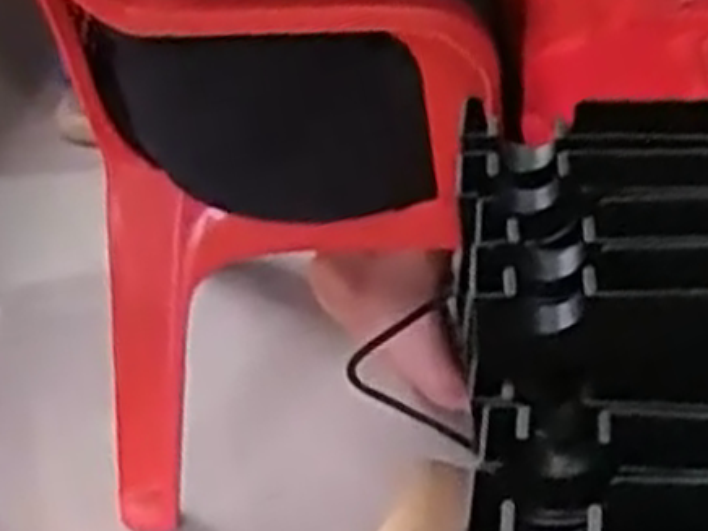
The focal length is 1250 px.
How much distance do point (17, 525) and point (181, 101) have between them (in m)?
0.931

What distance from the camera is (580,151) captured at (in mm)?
435

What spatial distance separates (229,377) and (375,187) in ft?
1.209

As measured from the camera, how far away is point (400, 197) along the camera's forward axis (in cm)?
80.9

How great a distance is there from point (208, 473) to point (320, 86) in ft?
1.555

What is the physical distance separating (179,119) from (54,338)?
2.230ft

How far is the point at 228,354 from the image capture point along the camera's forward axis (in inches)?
44.02

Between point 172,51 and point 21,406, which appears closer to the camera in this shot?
point 172,51

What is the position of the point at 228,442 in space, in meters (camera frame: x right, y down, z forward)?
(-0.105, 0.149, 1.101)

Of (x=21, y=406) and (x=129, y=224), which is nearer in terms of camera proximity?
(x=129, y=224)

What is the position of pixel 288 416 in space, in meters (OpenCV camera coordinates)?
(-0.054, 0.126, 1.086)

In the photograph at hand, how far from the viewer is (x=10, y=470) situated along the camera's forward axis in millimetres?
1491

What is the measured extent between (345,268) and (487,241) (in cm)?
59.9

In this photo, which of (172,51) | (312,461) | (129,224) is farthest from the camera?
(312,461)

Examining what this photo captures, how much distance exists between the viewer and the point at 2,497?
1.506 metres

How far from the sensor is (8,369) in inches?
55.44

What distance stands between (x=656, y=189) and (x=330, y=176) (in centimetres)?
38.2

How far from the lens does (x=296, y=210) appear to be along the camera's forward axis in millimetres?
799

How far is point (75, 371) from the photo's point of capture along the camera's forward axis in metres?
1.394

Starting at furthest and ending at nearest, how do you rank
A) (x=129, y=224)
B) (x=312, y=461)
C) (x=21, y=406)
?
(x=21, y=406) > (x=312, y=461) > (x=129, y=224)

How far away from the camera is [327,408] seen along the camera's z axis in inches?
42.35

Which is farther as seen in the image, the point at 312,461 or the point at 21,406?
the point at 21,406

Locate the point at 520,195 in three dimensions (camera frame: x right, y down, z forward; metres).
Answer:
(0.060, -0.025, 0.443)
